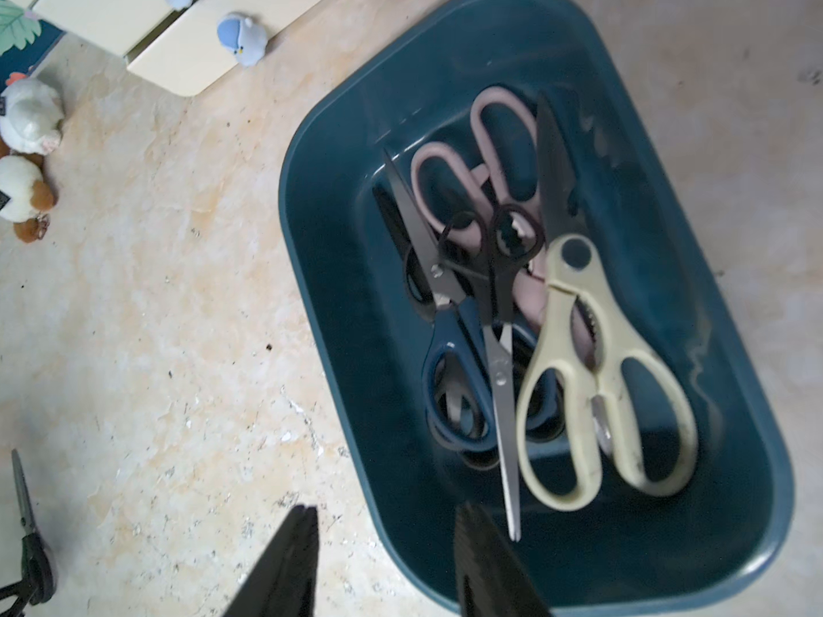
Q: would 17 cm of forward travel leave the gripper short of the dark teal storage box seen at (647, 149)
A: No.
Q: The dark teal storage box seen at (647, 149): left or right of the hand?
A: right
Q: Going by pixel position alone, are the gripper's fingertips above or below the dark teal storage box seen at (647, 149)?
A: Below.
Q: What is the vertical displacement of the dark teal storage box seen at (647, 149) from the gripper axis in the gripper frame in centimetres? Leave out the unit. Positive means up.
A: 7.3
